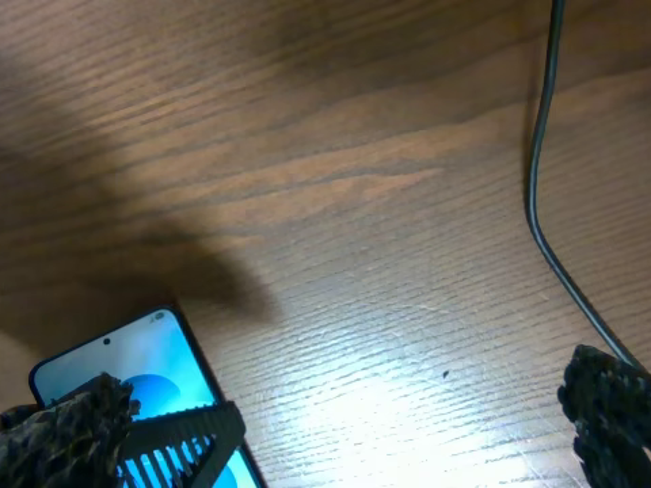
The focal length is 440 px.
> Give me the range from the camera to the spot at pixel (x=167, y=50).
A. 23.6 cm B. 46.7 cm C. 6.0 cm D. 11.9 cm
A.
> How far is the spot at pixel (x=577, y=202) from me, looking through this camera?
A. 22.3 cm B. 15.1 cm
A.
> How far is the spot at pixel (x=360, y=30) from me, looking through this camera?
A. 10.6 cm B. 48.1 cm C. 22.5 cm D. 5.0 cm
C.
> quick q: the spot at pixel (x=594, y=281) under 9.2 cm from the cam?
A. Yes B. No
B.
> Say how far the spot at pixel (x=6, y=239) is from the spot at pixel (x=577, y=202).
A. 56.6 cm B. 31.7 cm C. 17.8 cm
B.
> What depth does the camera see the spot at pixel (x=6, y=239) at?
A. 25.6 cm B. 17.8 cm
A.
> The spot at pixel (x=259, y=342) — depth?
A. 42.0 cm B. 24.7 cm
B.
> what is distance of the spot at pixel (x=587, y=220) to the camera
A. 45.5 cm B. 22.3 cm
B.
